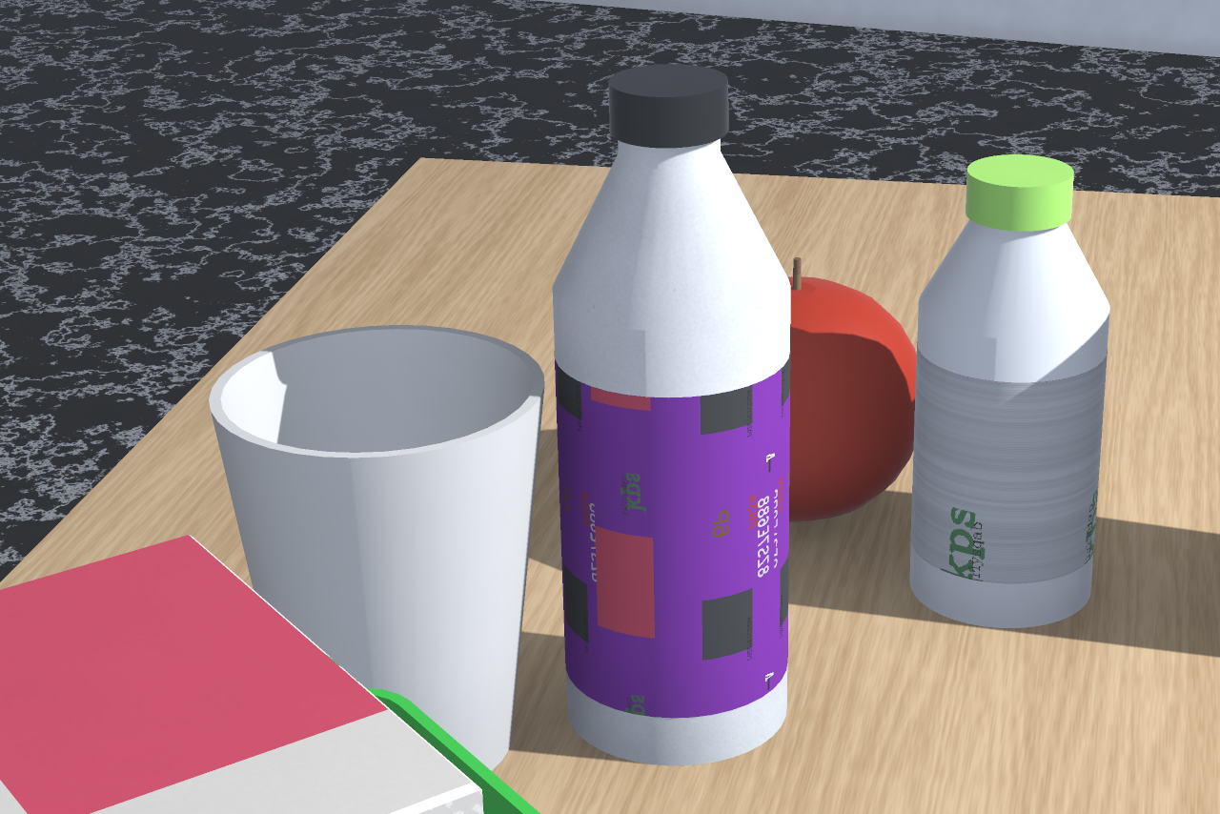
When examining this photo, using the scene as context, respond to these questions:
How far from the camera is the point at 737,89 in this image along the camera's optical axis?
3.794m

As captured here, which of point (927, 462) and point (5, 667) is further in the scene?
point (927, 462)

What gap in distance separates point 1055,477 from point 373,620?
21.1cm

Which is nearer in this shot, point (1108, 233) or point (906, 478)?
point (906, 478)

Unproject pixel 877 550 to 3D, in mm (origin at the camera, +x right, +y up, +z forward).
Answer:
(85, -46, 742)

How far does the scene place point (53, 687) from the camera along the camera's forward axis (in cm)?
27.7

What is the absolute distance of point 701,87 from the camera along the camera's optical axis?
578 mm

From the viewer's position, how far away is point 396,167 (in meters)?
3.458

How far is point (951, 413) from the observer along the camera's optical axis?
67.5 centimetres

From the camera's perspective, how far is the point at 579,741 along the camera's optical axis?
642mm

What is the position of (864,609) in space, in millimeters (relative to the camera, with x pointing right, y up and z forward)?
(77, -61, 707)

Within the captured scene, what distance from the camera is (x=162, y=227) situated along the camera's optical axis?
10.614ft

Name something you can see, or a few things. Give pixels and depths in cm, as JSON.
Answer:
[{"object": "cup", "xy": [397, 521], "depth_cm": 57.2}]

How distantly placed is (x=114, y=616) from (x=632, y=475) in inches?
12.24

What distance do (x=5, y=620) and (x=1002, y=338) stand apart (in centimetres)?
41.2

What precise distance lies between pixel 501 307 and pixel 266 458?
37.9cm

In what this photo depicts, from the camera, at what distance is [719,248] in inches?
22.93

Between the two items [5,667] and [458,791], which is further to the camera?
[5,667]
